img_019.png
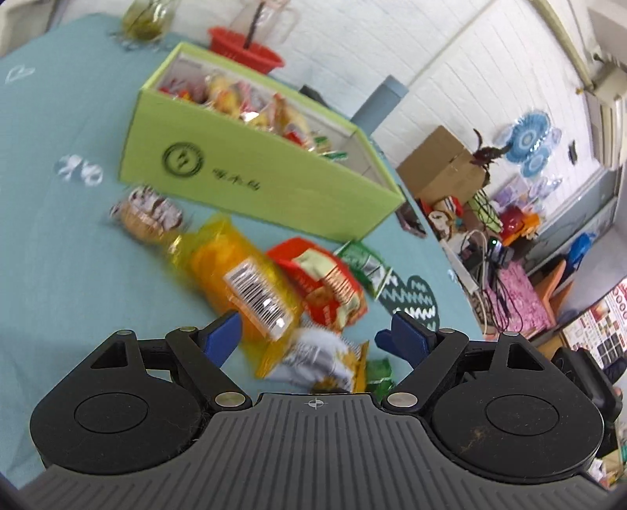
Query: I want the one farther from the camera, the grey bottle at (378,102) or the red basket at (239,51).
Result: grey bottle
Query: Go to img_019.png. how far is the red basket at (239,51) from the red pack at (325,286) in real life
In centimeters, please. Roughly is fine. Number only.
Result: 47
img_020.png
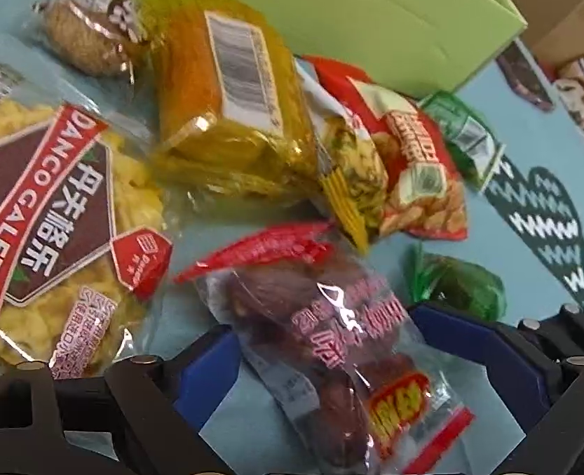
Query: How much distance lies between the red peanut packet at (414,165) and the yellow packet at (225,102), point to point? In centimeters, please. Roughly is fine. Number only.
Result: 11
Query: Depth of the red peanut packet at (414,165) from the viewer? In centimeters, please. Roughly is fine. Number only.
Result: 23
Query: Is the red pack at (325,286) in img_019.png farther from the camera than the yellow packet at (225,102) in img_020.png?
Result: Yes.
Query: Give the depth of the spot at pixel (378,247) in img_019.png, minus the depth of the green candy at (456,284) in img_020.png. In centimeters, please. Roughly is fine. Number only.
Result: 19
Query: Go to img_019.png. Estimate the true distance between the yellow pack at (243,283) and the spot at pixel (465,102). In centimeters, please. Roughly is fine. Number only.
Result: 101
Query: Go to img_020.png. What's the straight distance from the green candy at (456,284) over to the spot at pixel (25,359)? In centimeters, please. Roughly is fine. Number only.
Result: 17
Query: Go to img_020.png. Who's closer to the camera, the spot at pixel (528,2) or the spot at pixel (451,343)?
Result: spot at pixel (451,343)
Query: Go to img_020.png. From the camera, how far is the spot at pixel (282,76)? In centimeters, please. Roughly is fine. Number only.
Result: 19
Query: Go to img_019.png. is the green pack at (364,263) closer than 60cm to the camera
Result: Yes.
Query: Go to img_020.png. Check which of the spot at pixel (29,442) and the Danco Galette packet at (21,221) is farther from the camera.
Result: Danco Galette packet at (21,221)
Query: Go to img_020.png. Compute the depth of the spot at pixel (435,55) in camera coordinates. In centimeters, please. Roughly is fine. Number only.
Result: 31
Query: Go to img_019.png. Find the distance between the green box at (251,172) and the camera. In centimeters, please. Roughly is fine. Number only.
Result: 24
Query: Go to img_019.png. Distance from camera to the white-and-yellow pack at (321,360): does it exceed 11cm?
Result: Yes.
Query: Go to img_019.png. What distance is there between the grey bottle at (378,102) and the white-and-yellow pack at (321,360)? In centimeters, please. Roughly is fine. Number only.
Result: 56
